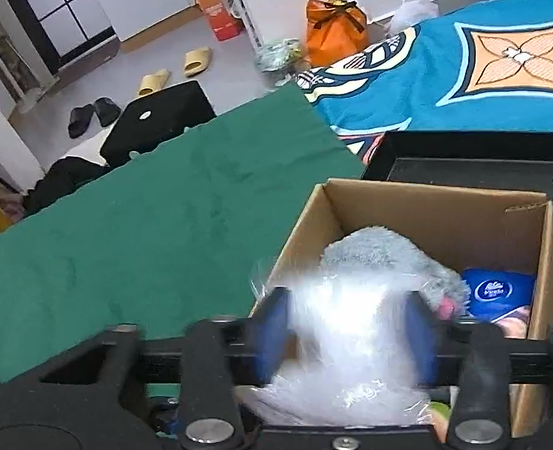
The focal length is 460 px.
In this image, the depth of the point at [534, 110] is roughly 42 cm.
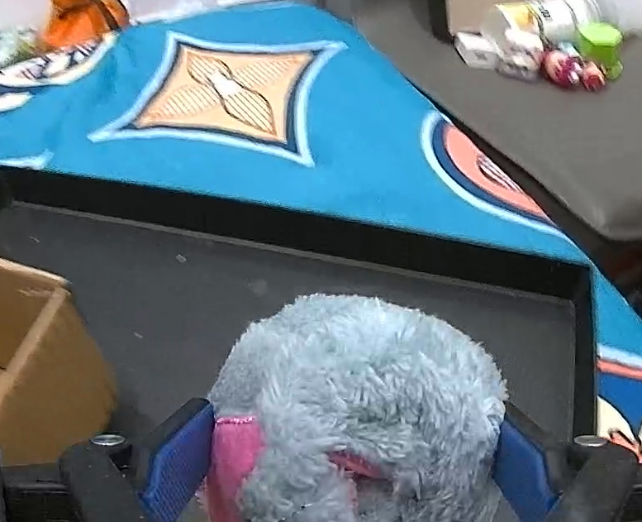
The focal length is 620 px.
In this image, the depth of the point at [482, 404] is roughly 12 cm.
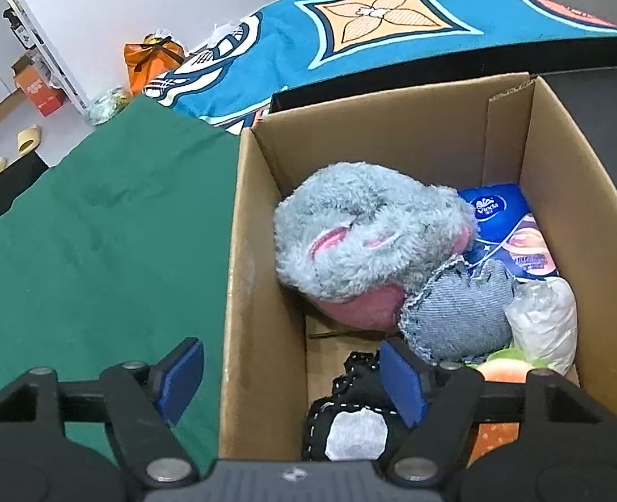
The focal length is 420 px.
In this image, the depth of the point at [321, 493] is roughly 5 cm.
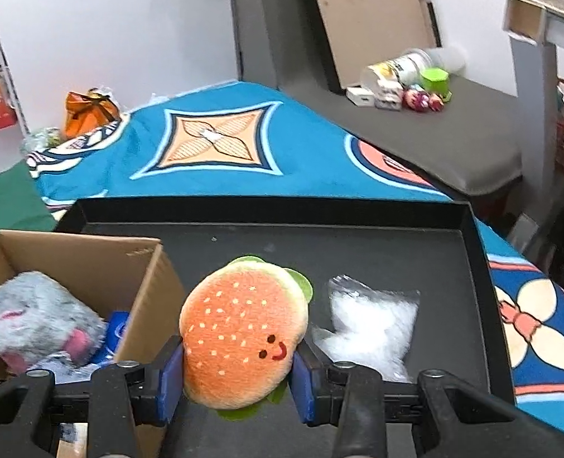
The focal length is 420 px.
In this image, the depth of the point at [143, 206] is roughly 43 cm.
